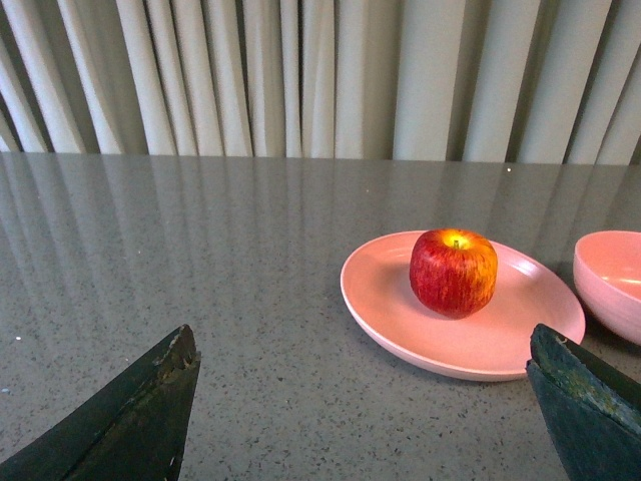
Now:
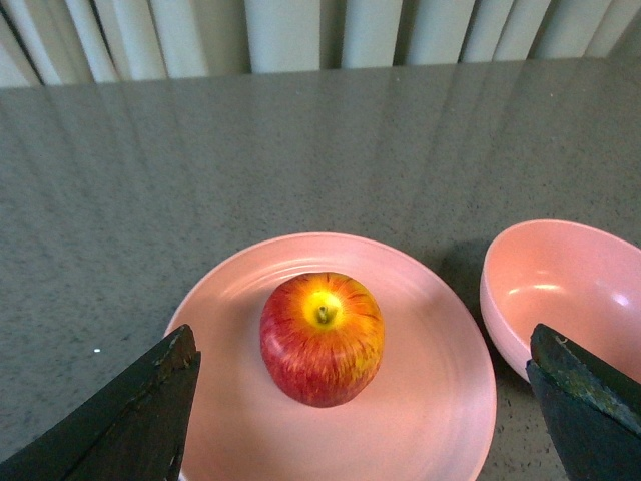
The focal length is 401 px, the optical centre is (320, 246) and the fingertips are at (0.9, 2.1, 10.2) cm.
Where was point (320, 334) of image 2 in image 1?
[455, 249]
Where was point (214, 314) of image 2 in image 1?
[372, 266]
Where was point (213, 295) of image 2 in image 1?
[372, 255]
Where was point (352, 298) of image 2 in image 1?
[476, 237]
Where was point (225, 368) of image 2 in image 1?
[379, 294]
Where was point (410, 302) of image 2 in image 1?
[516, 281]
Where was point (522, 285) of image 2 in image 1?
[612, 275]
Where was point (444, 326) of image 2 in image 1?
[544, 297]
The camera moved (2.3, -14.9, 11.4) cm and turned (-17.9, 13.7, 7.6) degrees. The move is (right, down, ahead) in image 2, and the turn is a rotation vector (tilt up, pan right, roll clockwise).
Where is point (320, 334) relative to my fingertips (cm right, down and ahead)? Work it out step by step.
Match in image 1: (455, 249)
Lens distortion: small
Without the rotation = (455, 249) rotated by (17.9, -13.7, -7.6) degrees = (349, 111)
Parallax in y = 111 − 334 = -223 px
Pixels from centre = 111 − 246 = -135 px
Depth = (focal length × move down − pixels from centre × move ahead) ÷ parallax = (401 × (-14.9) − (-135) × 11.4) ÷ (-223) = (-5974.9 − (-1539)) ÷ (-223) = -4435.9 ÷ (-223) = 19.9 cm
Right of the camera = (x − centre x) × depth ÷ focal length = (320 − 320) × 19.9 ÷ 401 = 0.0 cm
Down from the camera = (y − centre y) × depth ÷ focal length = (334 − 246) × 19.9 ÷ 401 = 4.4 cm
From the fingertips = (right, down, depth) − fingertips = (0.0, 4.4, 19.9) − (0.9, 2.1, 10.2) = (-0.9, 2.3, 9.7) cm
Between the fingers? no
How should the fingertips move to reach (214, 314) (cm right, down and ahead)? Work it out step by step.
Match in image 1: (372, 266)
Lens distortion: small
Without the rotation = (372, 266) rotated by (17.9, -13.7, -7.6) degrees = (269, 137)
Parallax in y = 137 − 314 = -177 px
Pixels from centre = 137 − 246 = -109 px
Depth = (focal length × move down − pixels from centre × move ahead) ÷ parallax = (401 × (-14.9) − (-109) × 11.4) ÷ (-177) = (-5974.9 − (-1242.6)) ÷ (-177) = -4732.3 ÷ (-177) = 26.7 cm
Right of the camera = (x − centre x) × depth ÷ focal length = (214 − 320) × 26.7 ÷ 401 = -7.1 cm
Down from the camera = (y − centre y) × depth ÷ focal length = (314 − 246) × 26.7 ÷ 401 = 4.5 cm
From the fingertips = (right, down, depth) − fingertips = (-7.1, 4.5, 26.7) − (0.9, 2.1, 10.2) = (-8.0, 2.4, 16.5) cm
Between the fingers? no
